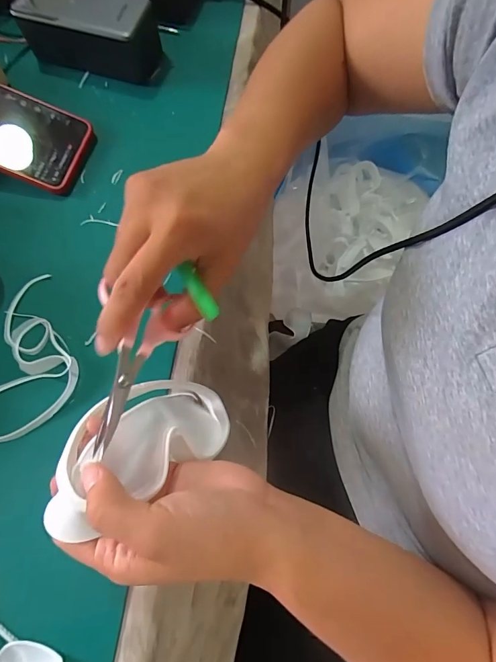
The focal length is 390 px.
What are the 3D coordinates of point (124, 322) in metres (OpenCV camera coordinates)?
(-0.066, -0.005, 0.203)

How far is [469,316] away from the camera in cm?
21.8

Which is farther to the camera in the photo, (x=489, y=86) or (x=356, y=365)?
(x=356, y=365)

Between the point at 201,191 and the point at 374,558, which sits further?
the point at 374,558

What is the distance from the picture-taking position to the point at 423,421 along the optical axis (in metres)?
0.246

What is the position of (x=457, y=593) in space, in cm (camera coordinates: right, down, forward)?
(14.1, 17.7, 27.3)

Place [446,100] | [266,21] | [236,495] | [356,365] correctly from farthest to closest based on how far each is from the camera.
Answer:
[266,21], [356,365], [446,100], [236,495]

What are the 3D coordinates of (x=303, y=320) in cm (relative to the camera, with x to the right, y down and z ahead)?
(8.9, -1.7, 63.9)

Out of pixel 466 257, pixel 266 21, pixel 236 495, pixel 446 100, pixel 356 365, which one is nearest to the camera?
pixel 236 495

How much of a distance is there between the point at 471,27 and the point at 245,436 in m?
0.347

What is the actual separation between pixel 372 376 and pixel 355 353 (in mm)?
39

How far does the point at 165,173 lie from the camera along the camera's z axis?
0.216 meters

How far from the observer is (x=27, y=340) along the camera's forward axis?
12.45 inches

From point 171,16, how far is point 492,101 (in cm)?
33.6

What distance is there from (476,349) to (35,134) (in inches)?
15.31

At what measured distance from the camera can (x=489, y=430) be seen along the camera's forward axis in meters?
0.209

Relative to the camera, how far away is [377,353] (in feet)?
1.118

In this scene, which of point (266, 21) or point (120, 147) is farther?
point (266, 21)

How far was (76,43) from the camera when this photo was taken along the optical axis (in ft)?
1.168

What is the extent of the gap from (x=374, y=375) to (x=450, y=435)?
0.346ft

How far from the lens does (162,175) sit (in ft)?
0.698

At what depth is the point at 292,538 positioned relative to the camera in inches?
8.05

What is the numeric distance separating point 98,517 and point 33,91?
41.4 centimetres
